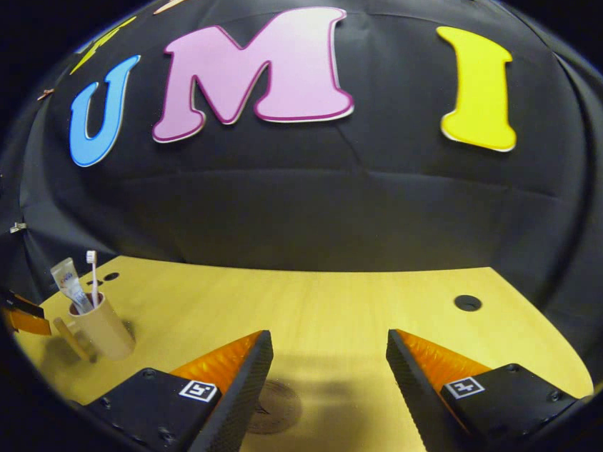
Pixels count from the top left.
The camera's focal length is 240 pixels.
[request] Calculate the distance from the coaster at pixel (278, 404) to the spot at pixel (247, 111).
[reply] distance from the coaster at pixel (278, 404) to the spot at pixel (247, 111) is roughly 45.6 cm
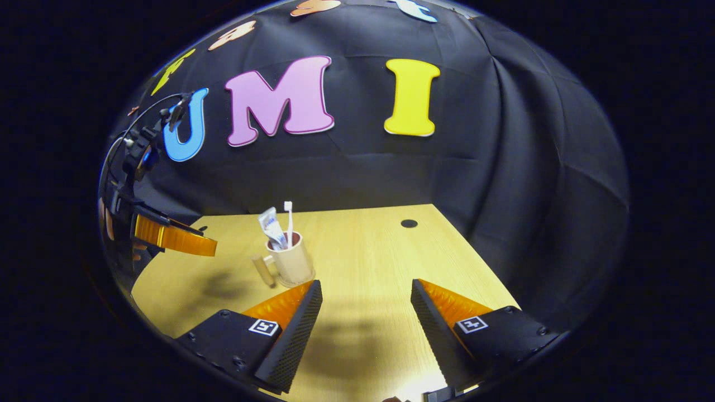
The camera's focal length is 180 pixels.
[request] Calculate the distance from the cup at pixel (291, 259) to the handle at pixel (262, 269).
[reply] distance from the cup at pixel (291, 259) to the handle at pixel (262, 269) is roughly 6.7 cm
